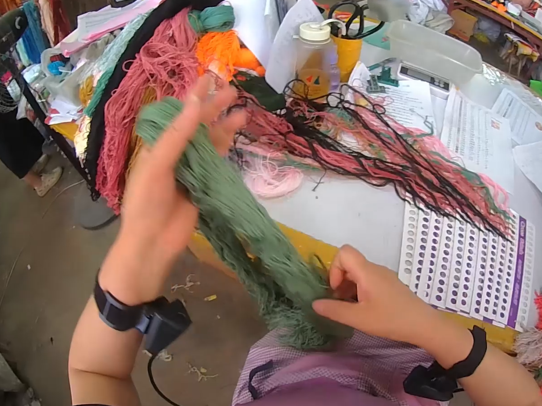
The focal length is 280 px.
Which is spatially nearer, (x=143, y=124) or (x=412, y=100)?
(x=143, y=124)

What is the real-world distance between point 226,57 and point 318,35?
0.17 m

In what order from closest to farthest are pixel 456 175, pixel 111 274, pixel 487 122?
pixel 111 274
pixel 456 175
pixel 487 122

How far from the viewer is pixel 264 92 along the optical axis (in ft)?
1.72

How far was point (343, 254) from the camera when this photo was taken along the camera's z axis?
291mm

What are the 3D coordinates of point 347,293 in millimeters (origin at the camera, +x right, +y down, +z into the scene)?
(92, 110, 317)

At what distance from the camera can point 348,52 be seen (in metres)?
0.55

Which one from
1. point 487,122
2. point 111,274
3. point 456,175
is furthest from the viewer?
point 487,122

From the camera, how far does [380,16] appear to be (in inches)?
94.96

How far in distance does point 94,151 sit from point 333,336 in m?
0.57

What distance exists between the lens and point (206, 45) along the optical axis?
1.407 feet

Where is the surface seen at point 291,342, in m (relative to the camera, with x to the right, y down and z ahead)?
(0.034, 0.247, 0.450)

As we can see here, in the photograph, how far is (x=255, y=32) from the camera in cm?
46.3

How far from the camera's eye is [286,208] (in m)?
0.45

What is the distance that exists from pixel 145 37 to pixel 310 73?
0.33 metres

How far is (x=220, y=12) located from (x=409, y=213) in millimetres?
478

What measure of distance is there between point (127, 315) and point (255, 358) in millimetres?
347

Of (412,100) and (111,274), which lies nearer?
(111,274)

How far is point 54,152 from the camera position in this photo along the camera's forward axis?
1.42 m

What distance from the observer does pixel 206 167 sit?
0.23 m

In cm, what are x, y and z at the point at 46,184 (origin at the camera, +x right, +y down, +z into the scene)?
(-134.9, -13.0, 125.3)

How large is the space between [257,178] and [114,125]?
25.6 centimetres

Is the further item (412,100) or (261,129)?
(412,100)
